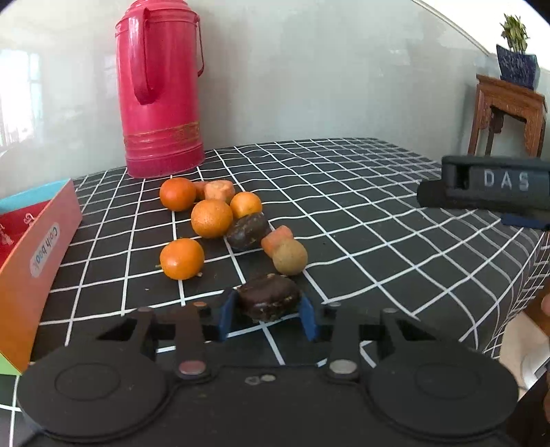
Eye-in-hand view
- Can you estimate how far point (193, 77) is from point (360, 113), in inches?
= 18.1
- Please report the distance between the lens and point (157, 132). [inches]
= 13.5
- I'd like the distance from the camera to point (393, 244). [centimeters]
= 21.8
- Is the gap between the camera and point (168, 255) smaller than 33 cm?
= yes
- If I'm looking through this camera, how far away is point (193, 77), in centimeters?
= 35.0
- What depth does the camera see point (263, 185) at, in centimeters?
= 33.5
